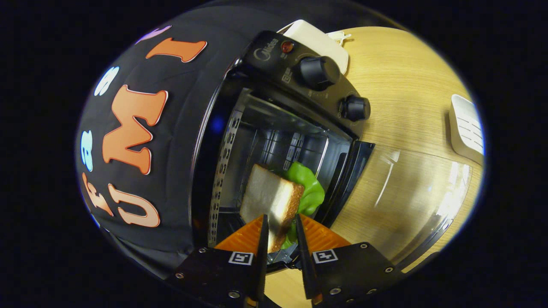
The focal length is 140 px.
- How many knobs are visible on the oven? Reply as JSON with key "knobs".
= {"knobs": 2}
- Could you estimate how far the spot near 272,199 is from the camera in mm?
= 144
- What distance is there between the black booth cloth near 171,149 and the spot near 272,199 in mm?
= 489
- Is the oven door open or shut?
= The oven door is open.
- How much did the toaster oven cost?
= Can't tell from the photo.
